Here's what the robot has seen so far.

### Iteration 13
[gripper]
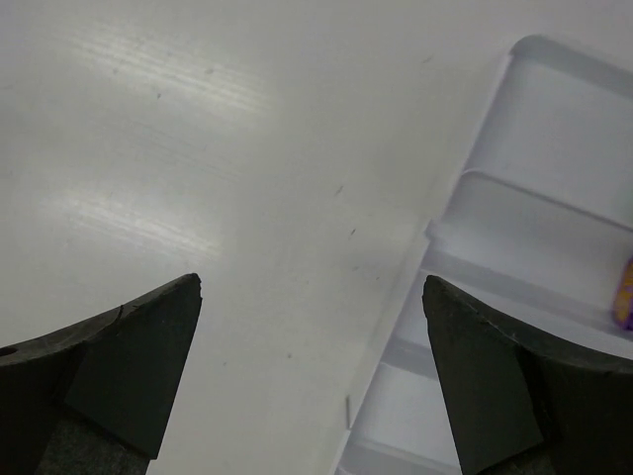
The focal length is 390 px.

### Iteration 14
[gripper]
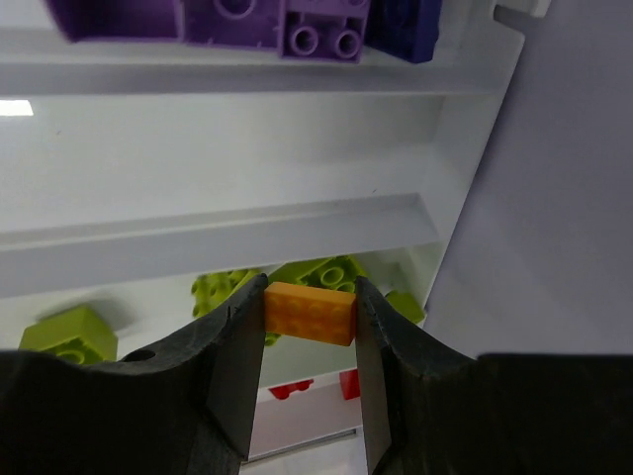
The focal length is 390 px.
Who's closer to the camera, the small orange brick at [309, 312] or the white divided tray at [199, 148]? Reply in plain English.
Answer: Comparing the small orange brick at [309, 312] with the white divided tray at [199, 148], the nearer to the camera is the small orange brick.
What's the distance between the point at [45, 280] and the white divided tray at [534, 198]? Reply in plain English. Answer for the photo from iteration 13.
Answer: The segment joining the point at [45, 280] and the white divided tray at [534, 198] has a length of 41.3 centimeters.
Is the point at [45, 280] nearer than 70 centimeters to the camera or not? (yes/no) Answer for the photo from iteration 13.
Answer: yes
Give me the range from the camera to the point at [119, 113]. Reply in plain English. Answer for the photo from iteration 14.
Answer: The range from the camera to the point at [119, 113] is 15.1 centimeters.
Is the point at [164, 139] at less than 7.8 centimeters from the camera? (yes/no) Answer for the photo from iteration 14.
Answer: no
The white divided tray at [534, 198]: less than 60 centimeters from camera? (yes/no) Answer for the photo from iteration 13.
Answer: yes
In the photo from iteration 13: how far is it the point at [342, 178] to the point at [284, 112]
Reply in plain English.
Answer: From the point at [342, 178] to the point at [284, 112] it is 6.7 centimeters.
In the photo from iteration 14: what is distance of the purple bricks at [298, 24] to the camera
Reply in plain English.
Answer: The distance between the lens and the purple bricks at [298, 24] is 13.3 centimeters.
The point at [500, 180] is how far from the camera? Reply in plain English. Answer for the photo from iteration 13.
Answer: Seen from the camera, the point at [500, 180] lies at a depth of 29.8 centimeters.
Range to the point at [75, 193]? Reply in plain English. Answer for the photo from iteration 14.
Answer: The distance between the lens and the point at [75, 193] is 16.6 centimeters.
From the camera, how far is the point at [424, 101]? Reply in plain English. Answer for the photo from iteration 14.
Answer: The estimated depth of the point at [424, 101] from the camera is 19.0 centimeters.
